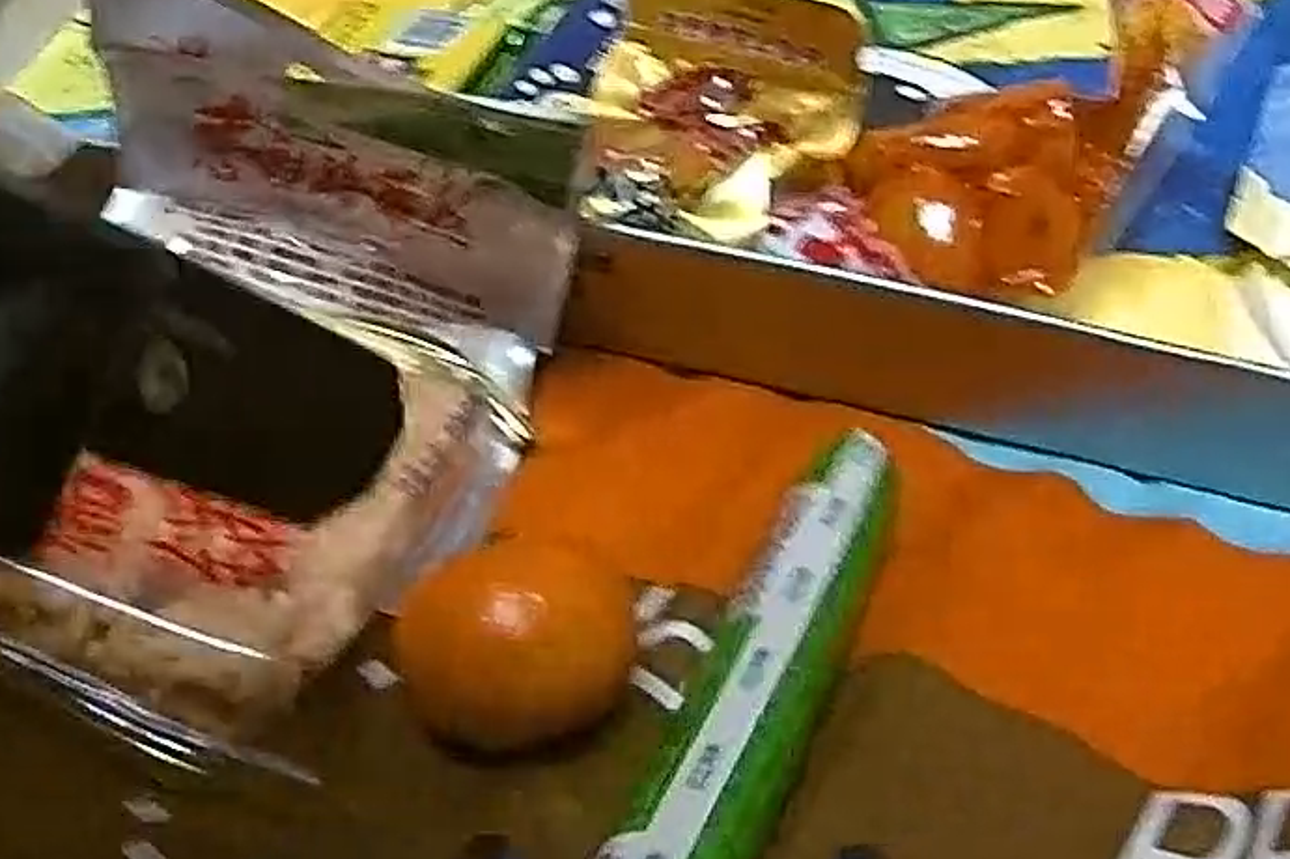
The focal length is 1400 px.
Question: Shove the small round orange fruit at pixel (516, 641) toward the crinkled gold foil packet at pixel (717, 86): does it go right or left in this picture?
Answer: right

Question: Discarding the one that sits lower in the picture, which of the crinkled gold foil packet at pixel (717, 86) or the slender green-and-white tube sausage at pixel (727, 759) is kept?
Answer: the crinkled gold foil packet

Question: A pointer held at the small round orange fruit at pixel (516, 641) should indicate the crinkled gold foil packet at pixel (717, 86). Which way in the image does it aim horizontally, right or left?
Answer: right

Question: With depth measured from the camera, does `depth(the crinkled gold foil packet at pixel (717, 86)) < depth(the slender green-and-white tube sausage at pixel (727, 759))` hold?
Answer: no

